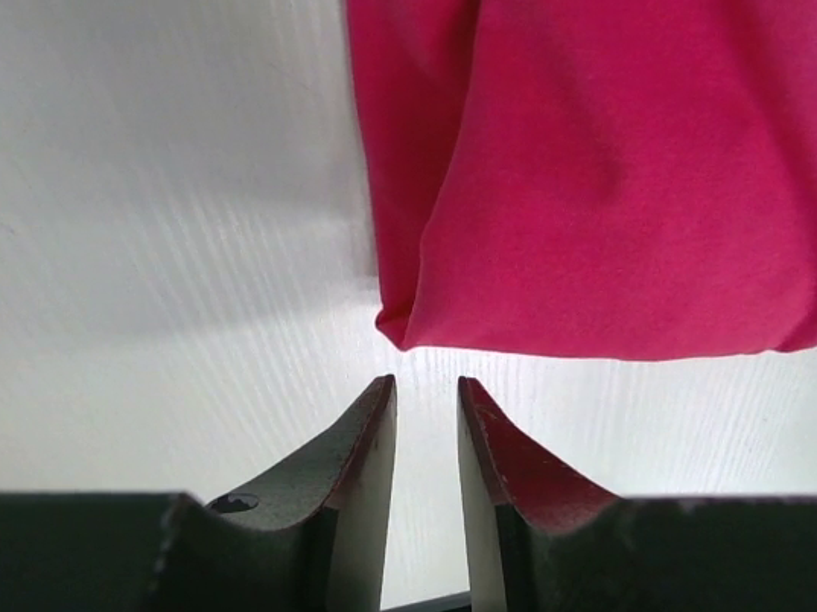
the pink cloth seen at (642, 149) along-axis distance ahead of gripper:
0.02 meters
the pink cloth seen at (642, 149) side-to-side offset from the jaws:
Right: 0.04 meters
